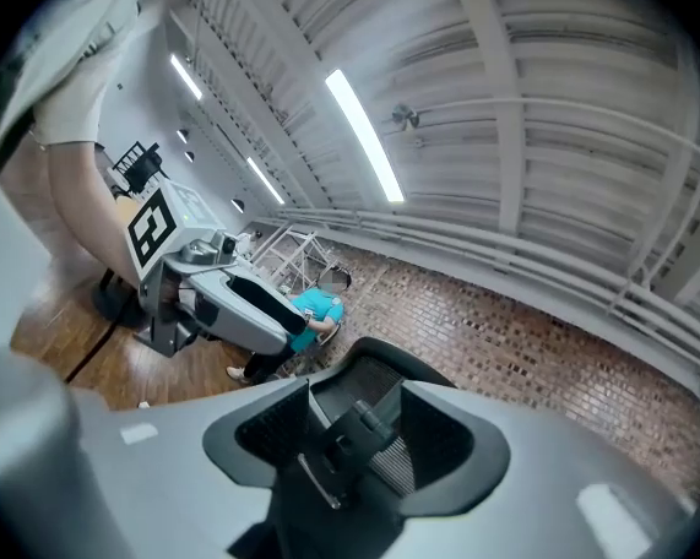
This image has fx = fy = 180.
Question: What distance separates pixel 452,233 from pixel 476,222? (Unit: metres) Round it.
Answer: 0.32 m

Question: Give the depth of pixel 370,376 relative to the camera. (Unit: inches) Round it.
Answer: 11 in

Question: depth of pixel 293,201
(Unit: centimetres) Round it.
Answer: 490 cm

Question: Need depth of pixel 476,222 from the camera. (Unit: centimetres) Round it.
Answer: 177 cm

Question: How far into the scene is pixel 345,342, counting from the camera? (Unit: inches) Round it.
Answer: 78 in

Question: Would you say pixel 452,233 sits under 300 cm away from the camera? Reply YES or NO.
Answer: YES

